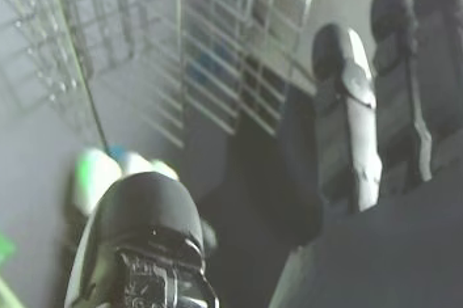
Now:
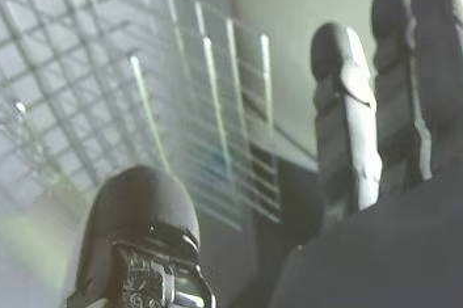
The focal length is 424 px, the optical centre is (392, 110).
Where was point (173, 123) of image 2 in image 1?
[176, 5]
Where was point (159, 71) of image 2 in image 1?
out of view
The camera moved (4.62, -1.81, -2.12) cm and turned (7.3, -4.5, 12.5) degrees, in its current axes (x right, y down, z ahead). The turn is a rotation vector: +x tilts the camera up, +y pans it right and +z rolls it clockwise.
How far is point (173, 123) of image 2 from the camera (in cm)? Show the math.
Match in image 1: (176, 5)
Lens distortion: small
Corrected for the turn = (176, 5) rotated by (-7.3, 4.5, -12.5) degrees = (208, 106)
Disparity in x = 208 − 173 = 35 px
Pixels from centre = 208 − 392 = -184 px
Depth = (focal length × move right − pixels from centre × move ahead) ÷ disparity = (424 × 4.62 − (-184) × (-2.12)) ÷ 35 = (1958.88 − 390.08) ÷ 35 = 1568.8 ÷ 35 = 44.8 cm
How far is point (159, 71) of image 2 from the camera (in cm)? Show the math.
Match in image 1: out of view, so can't triangulate
Depth ≈ 39.5 cm
